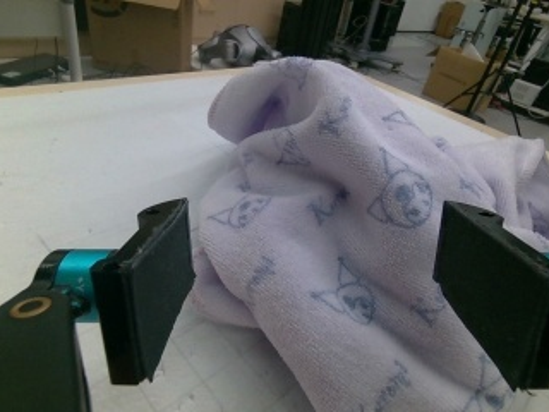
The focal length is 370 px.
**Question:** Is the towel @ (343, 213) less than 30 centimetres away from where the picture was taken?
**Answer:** yes

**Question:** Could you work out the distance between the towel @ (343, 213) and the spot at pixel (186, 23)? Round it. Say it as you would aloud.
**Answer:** two hundred twenty-three centimetres

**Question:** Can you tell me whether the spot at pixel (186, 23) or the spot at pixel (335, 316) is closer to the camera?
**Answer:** the spot at pixel (335, 316)

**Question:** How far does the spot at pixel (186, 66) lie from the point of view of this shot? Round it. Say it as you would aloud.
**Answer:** two hundred twenty-one centimetres

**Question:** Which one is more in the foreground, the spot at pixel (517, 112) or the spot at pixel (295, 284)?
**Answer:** the spot at pixel (295, 284)

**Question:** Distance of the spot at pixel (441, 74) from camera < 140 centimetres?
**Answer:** no

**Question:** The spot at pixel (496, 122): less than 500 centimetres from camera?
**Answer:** yes

